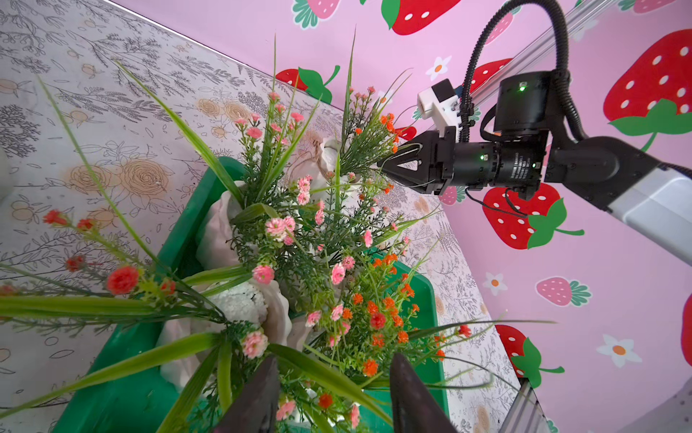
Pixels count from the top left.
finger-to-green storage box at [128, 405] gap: 19.7 cm
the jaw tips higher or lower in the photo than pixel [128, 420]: higher
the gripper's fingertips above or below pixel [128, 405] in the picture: above
